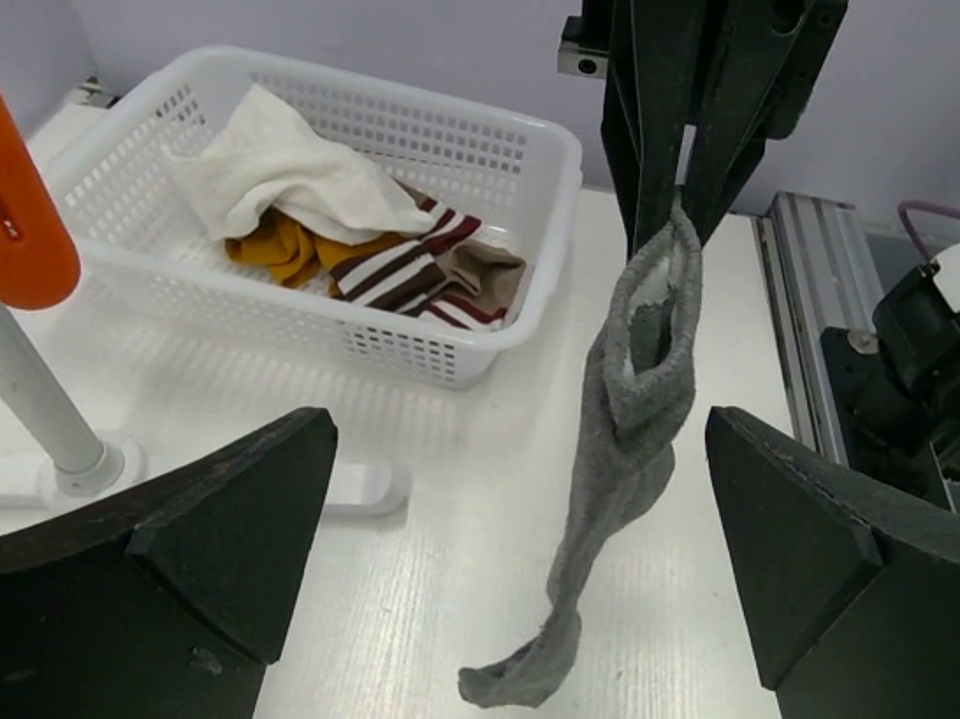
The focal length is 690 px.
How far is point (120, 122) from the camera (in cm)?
50.2
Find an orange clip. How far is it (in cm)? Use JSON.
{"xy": [25, 252], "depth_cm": 23.9}
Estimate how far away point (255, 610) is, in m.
0.110
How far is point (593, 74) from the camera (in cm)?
21.7
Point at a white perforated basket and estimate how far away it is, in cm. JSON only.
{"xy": [501, 166], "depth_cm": 61.4}
